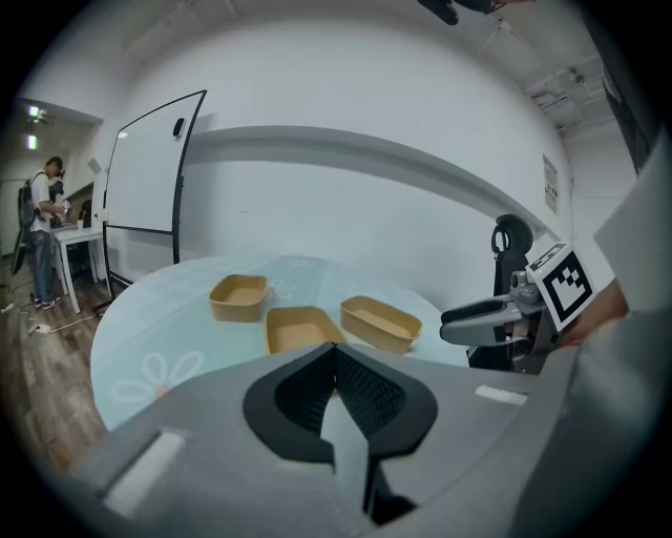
Which is the closer of the two, pixel 355,189 or pixel 431,327? Reply in plain English.
=> In the depth comparison of pixel 355,189 and pixel 431,327, the closer one is pixel 431,327.
Estimate the distance from the camera to pixel 345,192. Measure in centimeters. Reply in plain English.
=> Pixel 345,192 lies at roughly 91.8 centimetres from the camera.
Need to know the nearer one: pixel 467,321 or pixel 265,214. Reply in plain English.
=> Of pixel 265,214 and pixel 467,321, the one nearer the lens is pixel 467,321.
In this picture, how far from the camera is pixel 272,243 (centimeters)? Reply in plain English.
=> From the lens, pixel 272,243 is about 98.2 centimetres away.
Give me the depth of pixel 245,200. Measure in centimeters. Reply in plain English.
=> The estimated depth of pixel 245,200 from the camera is 91.7 centimetres.
